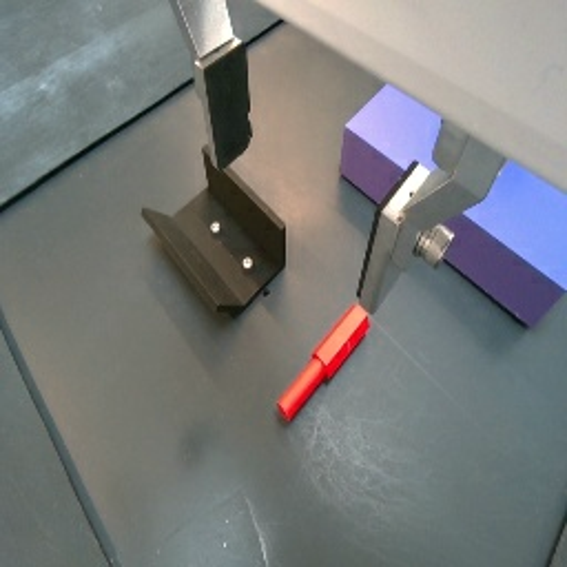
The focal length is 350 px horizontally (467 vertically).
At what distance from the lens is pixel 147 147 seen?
1.429ft

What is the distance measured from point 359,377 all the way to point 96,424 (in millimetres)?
228

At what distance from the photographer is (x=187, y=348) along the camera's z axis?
31.8cm

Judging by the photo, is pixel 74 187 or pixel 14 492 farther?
pixel 74 187

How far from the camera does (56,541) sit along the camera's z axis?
233 mm

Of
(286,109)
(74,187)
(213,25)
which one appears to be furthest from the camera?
(286,109)

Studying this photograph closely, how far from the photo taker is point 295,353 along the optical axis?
316 mm

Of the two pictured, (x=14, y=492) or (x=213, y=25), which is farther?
(x=14, y=492)

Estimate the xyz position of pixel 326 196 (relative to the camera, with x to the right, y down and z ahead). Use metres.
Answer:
(0.057, -0.075, 0.398)

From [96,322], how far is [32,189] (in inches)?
7.02

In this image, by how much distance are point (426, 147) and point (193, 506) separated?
0.331 meters

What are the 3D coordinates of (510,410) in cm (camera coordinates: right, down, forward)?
(19.9, 8.2, 29.2)

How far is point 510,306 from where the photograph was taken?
0.324 meters

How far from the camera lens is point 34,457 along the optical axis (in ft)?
0.856

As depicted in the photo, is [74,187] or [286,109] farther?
[286,109]

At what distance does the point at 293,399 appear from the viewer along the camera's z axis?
281 mm

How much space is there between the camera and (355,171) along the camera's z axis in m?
0.390

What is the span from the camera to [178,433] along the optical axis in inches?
11.26

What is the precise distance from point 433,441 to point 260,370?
15.1 centimetres

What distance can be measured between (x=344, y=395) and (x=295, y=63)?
1.264 ft

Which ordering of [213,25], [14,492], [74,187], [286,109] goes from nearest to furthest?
[213,25]
[14,492]
[74,187]
[286,109]

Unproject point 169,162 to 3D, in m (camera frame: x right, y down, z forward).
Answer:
(-0.133, -0.111, 0.424)

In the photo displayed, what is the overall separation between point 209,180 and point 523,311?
32.8 cm
